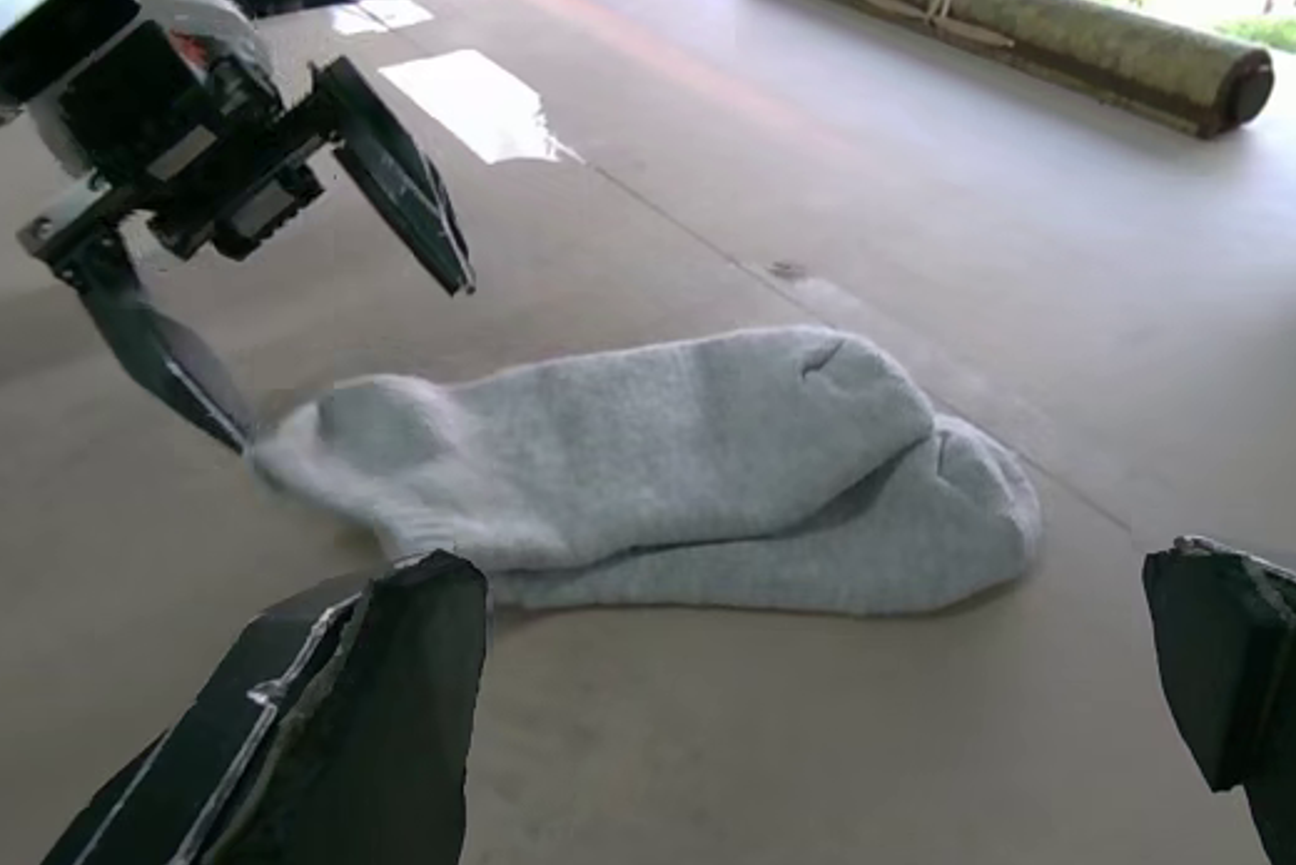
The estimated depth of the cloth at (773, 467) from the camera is 25.3 centimeters.
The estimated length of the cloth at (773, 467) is 20.6 centimeters.
